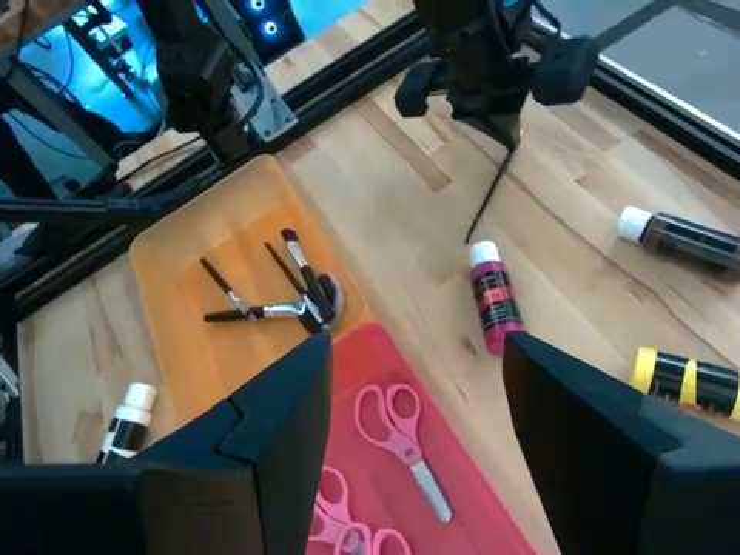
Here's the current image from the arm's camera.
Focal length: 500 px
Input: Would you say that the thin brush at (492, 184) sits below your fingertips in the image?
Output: No.
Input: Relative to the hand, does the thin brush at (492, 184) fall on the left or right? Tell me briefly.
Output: Right.
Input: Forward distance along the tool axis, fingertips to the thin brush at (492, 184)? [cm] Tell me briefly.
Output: About 42.0 cm along the axis.
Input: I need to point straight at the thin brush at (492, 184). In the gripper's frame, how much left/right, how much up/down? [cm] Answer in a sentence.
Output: Shift 10.4 cm to the right and 3.8 cm down.
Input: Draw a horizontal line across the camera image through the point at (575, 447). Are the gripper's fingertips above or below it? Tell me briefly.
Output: The gripper's fingertips appear above the point at (575, 447) in the camera image.
